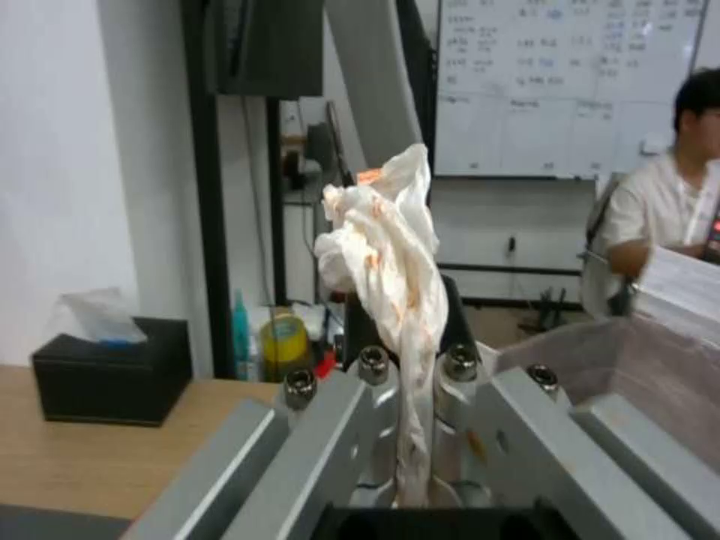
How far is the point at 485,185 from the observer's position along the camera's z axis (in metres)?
2.884

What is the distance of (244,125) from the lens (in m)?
1.060

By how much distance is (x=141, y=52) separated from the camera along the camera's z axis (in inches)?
25.26

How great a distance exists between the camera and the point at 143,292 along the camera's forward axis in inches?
27.77

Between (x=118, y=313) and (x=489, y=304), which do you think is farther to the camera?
(x=489, y=304)

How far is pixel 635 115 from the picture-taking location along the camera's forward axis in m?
2.628

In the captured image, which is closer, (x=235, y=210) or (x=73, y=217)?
(x=73, y=217)

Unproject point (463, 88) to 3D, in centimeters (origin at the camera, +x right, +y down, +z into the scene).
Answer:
(71.7, -96.7, 254.3)

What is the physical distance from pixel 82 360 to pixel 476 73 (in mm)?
2568

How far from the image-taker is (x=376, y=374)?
0.094 metres

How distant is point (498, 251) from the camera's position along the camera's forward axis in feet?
9.988

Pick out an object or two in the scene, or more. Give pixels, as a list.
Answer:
- tissue (391, 254)

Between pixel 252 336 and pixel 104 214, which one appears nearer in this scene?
pixel 104 214

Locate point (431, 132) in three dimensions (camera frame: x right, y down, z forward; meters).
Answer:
(0.344, -0.518, 1.789)

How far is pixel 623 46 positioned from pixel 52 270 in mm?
3126

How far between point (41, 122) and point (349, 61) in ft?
3.613

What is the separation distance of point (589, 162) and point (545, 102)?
20.21 inches

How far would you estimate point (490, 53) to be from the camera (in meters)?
2.475
